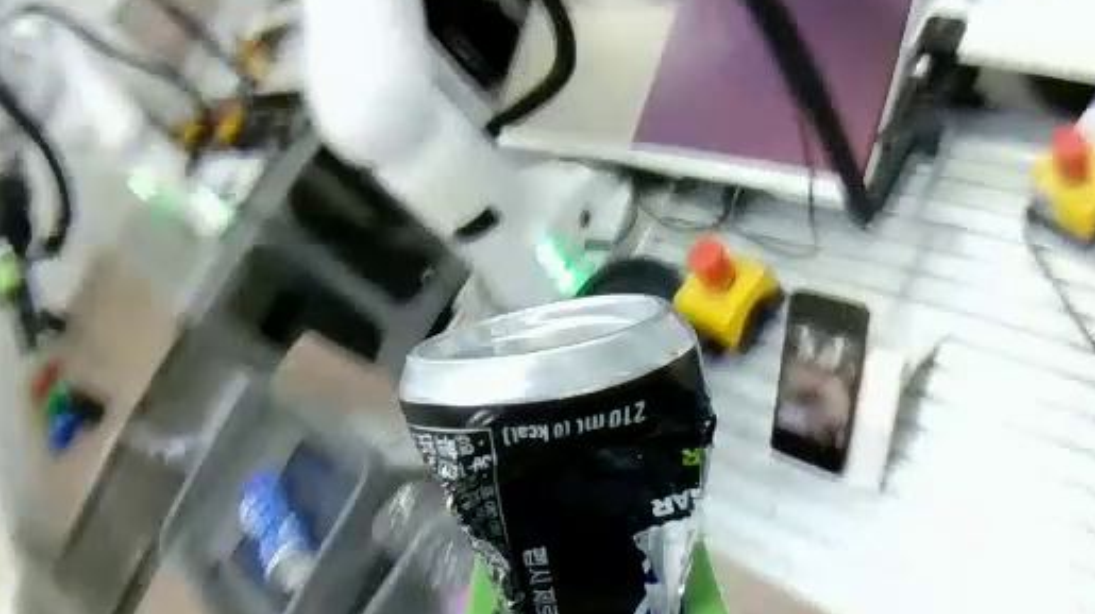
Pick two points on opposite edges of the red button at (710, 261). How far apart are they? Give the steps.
Physical span ~ 4.8 cm
Opposite edges: (694, 245), (730, 281)
Span in pixels = sqrt((730 - 694)**2 + (281 - 245)**2) = 51 px
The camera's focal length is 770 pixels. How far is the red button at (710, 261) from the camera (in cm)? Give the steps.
Depth = focal length * physical span / span in pixels = 770 * 4.8 / 51 = 72.5 cm
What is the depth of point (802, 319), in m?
0.614
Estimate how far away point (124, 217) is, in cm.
245.3
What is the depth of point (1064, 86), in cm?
62.5
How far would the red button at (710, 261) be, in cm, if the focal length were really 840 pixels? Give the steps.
Depth = focal length * physical span / span in pixels = 840 * 4.8 / 51 = 79.1 cm
